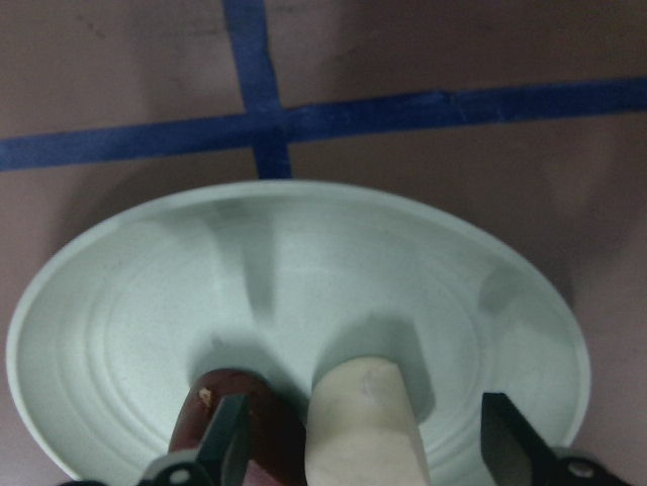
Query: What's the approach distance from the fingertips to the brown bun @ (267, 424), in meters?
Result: 0.010 m ahead.
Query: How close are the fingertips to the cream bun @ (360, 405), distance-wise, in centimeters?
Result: The fingertips are 0.5 cm from the cream bun @ (360, 405).
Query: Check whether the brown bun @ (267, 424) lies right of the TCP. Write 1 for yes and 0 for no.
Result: 0
